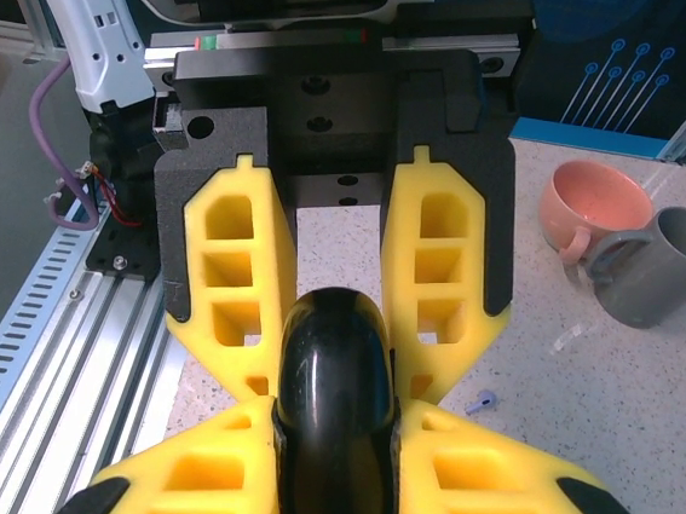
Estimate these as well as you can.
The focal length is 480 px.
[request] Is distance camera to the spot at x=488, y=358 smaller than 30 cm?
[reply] no
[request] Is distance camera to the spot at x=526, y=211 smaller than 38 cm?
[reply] no
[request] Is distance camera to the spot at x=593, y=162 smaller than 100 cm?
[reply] yes
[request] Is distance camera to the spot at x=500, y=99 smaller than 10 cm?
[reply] no
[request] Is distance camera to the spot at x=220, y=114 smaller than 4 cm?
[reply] no
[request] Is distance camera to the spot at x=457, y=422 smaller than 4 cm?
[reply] no
